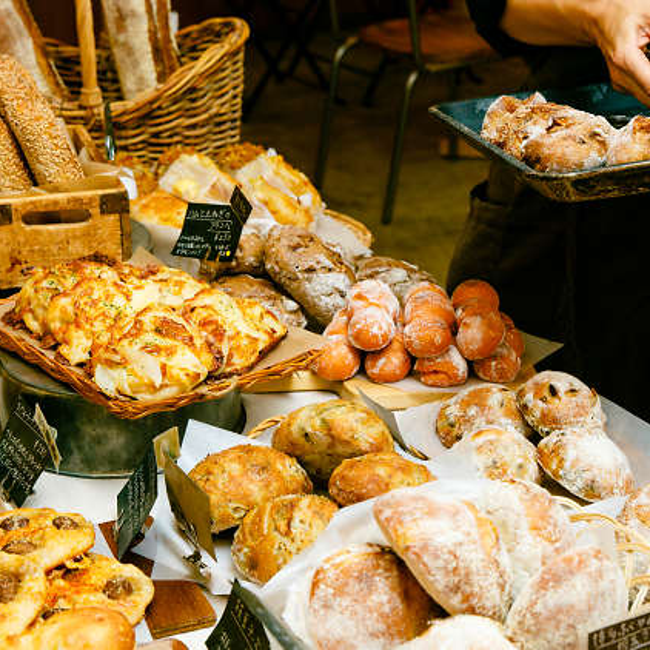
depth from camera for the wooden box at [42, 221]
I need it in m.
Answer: Around 1.709 m.
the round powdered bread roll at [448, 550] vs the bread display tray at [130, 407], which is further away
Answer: The bread display tray.
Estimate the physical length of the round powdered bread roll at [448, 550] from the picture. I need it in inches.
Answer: Around 5.1 in.
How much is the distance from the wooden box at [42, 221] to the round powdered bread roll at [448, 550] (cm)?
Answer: Around 89.0 cm.
